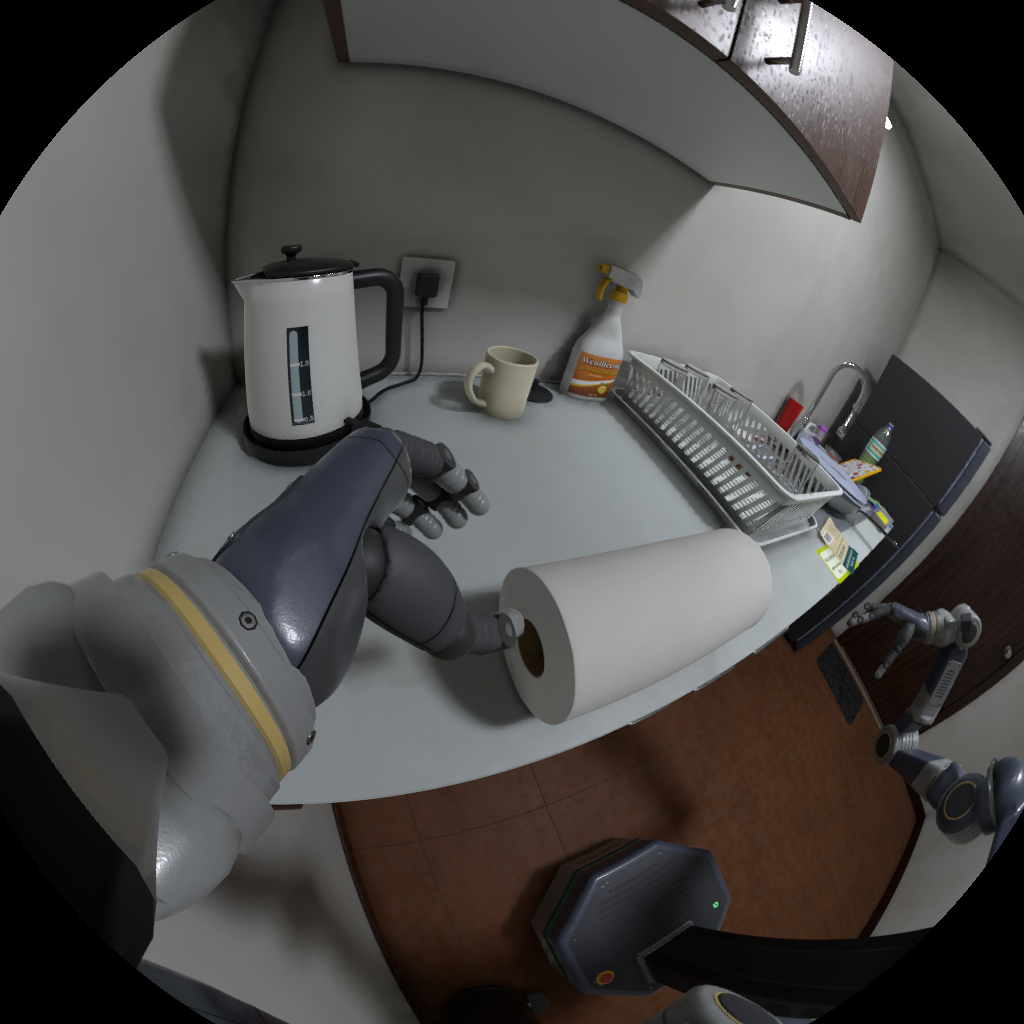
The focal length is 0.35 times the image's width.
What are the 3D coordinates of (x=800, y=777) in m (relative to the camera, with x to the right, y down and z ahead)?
(1.300, 1.196, 0.902)

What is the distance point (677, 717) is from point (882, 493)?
4.409ft

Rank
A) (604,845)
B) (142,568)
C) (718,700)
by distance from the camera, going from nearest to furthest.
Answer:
(142,568) < (604,845) < (718,700)

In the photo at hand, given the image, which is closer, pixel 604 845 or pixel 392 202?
pixel 392 202

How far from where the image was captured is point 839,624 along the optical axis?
156.0cm

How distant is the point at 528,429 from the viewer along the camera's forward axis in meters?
0.535

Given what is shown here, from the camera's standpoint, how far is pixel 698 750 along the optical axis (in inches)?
39.59

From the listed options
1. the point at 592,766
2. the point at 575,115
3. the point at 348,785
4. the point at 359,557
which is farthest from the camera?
the point at 592,766

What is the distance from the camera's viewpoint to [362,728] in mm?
203

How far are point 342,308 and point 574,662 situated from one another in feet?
1.259

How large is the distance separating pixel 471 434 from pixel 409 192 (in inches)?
15.39

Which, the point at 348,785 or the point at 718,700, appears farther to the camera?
the point at 718,700

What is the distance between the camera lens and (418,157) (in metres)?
0.316

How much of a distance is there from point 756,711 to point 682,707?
0.441 m

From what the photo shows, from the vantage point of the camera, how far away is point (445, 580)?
108mm

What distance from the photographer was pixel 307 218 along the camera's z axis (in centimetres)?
32.9

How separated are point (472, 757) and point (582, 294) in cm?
69.5

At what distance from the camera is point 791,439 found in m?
0.606

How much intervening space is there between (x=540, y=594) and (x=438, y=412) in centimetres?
38.6

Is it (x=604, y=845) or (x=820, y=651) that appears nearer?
(x=604, y=845)

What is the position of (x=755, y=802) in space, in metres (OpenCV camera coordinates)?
(0.963, 1.149, 0.836)

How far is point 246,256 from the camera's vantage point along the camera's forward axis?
12.88 inches

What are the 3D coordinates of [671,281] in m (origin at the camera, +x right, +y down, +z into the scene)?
(0.331, -0.478, 0.581)
